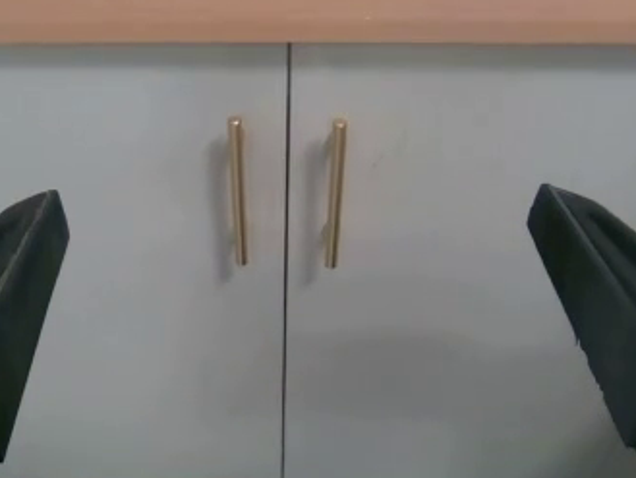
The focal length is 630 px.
The cabinet doors located at 122,326 is it farther from camera than the point at 43,62?
[A] Yes
[B] No
Answer: [A]
Check which of the point at 366,124 and the point at 91,455 is farther from the camera.
[A] the point at 91,455
[B] the point at 366,124
Answer: [A]
Can you tell how far the point at 174,457 is from the camera?
[A] 0.842 meters
[B] 1.814 meters
Answer: [A]
Taking depth into account, what's the distance between the point at 468,74 and the cabinet doors located at 122,326?
[A] 0.201 meters
[B] 1.935 meters
[C] 0.427 meters
[D] 0.909 meters
Answer: [C]
Give me the range from the camera to the point at 232,237.
[A] 0.590 meters
[B] 0.290 meters
[C] 0.142 meters
[D] 1.200 meters
Answer: [A]
